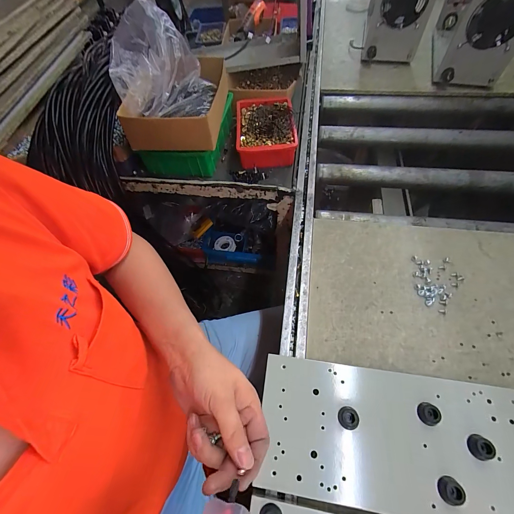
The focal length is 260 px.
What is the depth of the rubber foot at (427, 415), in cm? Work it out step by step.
Edge pixels: (417, 414), (441, 414)
Physical size ≈ 3.0 cm
Size in the image = 441 - 417 = 24 px
Depth = focal length · physical size / size in the image = 260 · 3.0 / 24 = 32.5 cm
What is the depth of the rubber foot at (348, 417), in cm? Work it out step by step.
Edge pixels: (348, 406), (348, 430)
Physical size ≈ 3.0 cm
Size in the image = 430 - 406 = 24 px
Depth = focal length · physical size / size in the image = 260 · 3.0 / 24 = 32.5 cm
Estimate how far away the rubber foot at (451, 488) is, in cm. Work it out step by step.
Edge pixels: (439, 478), (462, 504)
Physical size ≈ 3.9 cm
Size in the image = √((462 - 439)² + (504 - 478)²) = 35 px
Depth = focal length · physical size / size in the image = 260 · 3.9 / 35 = 29.0 cm
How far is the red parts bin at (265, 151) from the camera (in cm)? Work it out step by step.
Edge pixels: (266, 98), (266, 168)
Physical size ≈ 16.9 cm
Size in the image = 168 - 98 = 70 px
Depth = focal length · physical size / size in the image = 260 · 16.9 / 70 = 62.8 cm
